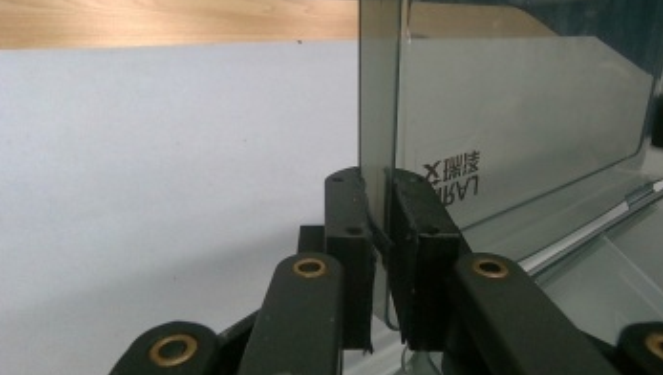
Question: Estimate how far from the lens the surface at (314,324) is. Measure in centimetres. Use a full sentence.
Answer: Along the camera's viewing axis, the surface at (314,324) is 6.0 centimetres out.

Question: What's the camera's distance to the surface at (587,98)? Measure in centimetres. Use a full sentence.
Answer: The estimated depth of the surface at (587,98) from the camera is 19.5 centimetres.

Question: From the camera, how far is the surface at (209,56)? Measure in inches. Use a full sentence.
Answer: The distance between the lens and the surface at (209,56) is 9.0 inches.

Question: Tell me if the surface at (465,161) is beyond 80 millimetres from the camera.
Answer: yes

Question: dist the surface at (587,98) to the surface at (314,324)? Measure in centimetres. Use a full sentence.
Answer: The distance separating the surface at (587,98) and the surface at (314,324) is roughly 19.2 centimetres.

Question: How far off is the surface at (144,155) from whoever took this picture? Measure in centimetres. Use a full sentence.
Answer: Along the camera's viewing axis, the surface at (144,155) is 16.7 centimetres out.

